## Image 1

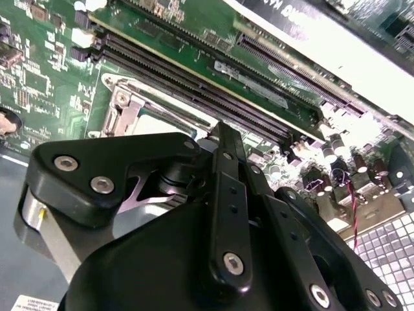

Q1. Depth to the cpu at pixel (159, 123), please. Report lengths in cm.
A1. 17.9 centimetres.

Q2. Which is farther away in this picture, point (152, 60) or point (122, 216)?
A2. Point (122, 216).

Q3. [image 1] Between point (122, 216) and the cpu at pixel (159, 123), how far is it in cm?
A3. 11.8 centimetres.

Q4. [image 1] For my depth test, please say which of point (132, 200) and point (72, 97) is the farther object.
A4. Point (72, 97).

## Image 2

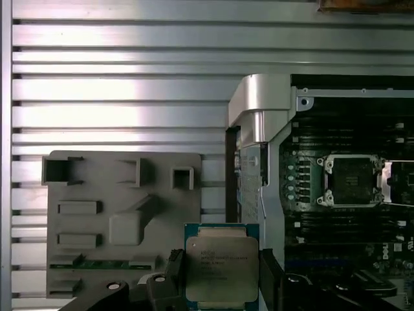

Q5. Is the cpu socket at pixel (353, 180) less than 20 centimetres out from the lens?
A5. No.

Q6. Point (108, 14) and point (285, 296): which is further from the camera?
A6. Point (108, 14).

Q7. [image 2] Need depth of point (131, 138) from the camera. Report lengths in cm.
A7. 37.5 centimetres.

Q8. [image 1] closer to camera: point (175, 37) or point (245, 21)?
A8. Point (245, 21).

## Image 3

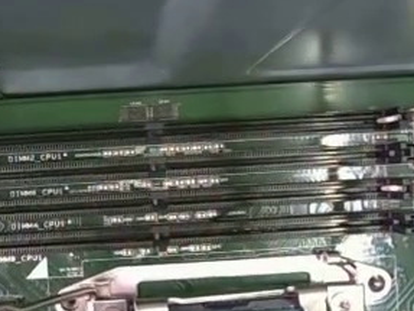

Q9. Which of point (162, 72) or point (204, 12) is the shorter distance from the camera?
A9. Point (204, 12).

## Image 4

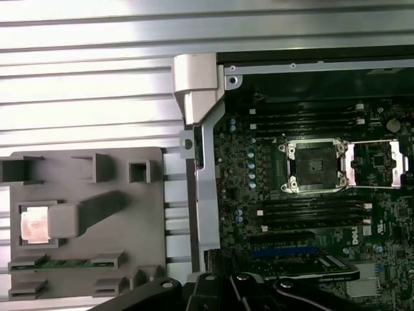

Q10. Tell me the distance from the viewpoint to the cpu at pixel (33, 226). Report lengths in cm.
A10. 34.6 centimetres.

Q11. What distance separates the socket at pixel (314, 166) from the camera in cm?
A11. 35.6 centimetres.

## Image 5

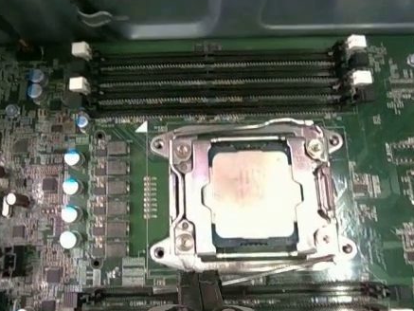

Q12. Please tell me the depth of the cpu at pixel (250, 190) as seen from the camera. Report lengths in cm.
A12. 19.4 centimetres.

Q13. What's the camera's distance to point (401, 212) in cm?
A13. 20.5 centimetres.

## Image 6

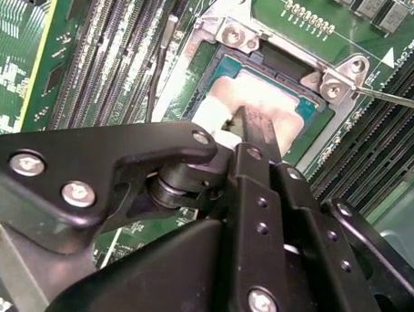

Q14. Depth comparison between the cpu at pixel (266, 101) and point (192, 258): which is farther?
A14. The cpu at pixel (266, 101).

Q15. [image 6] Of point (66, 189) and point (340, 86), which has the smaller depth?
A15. Point (66, 189).

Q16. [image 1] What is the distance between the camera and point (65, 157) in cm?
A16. 7.6 centimetres.

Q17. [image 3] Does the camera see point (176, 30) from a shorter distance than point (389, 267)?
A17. Yes.

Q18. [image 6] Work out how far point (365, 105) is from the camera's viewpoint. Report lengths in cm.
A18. 15.4 centimetres.

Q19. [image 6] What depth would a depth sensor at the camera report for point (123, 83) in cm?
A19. 15.2 centimetres.

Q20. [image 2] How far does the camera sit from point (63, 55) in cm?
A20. 37.3 centimetres.

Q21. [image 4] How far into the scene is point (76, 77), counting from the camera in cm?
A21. 37.4 centimetres.

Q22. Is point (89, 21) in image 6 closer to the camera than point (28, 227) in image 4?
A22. Yes.

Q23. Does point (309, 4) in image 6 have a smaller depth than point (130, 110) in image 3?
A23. Yes.

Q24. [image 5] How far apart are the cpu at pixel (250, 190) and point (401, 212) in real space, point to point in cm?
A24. 8.1 centimetres.

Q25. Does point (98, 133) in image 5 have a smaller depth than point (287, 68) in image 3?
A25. No.

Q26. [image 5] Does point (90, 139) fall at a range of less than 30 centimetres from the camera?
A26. Yes.

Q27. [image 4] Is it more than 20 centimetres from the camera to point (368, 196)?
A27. Yes.

